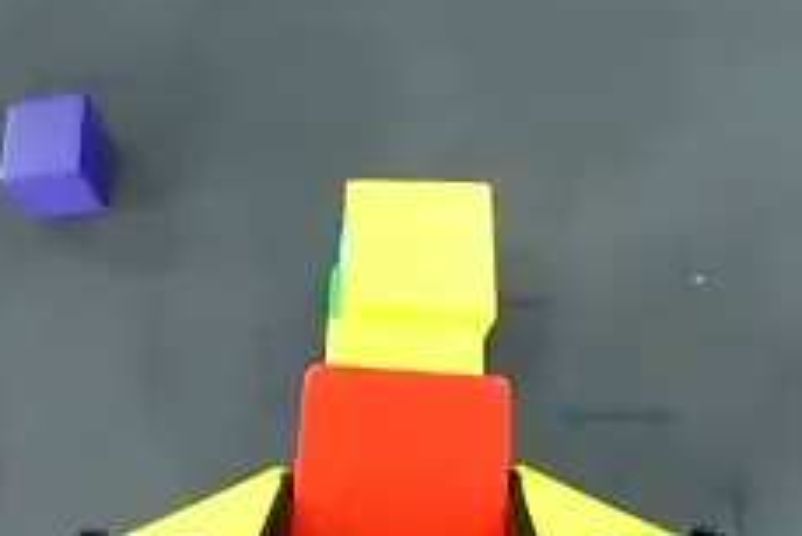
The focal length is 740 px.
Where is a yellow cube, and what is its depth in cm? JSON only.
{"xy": [415, 236], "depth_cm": 14.8}
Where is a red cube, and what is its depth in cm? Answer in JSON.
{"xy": [408, 446], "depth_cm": 9.6}
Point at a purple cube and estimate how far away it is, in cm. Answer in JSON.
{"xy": [57, 162], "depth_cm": 21.7}
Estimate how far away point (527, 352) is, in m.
0.231
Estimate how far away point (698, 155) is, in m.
0.265
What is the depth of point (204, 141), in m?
0.256
